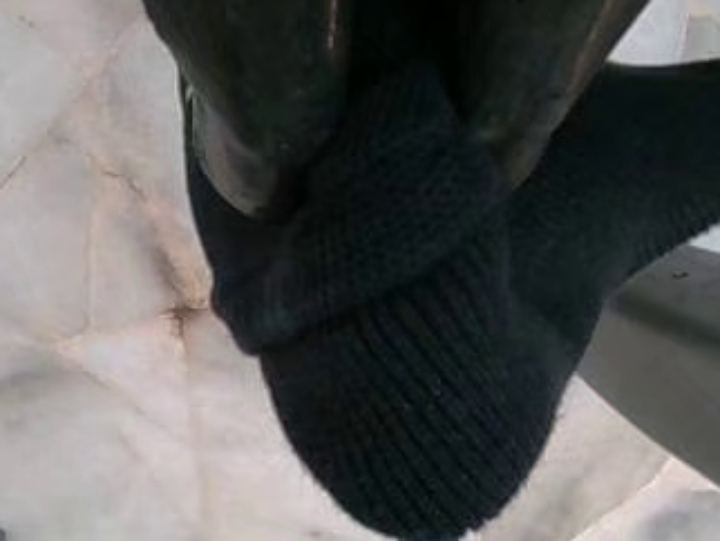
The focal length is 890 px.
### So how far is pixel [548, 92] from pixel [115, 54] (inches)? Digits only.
30.1

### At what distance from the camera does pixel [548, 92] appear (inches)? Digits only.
2.7

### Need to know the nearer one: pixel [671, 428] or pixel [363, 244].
pixel [363, 244]

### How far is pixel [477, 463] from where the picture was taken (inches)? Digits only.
2.8

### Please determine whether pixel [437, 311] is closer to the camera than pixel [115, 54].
Yes

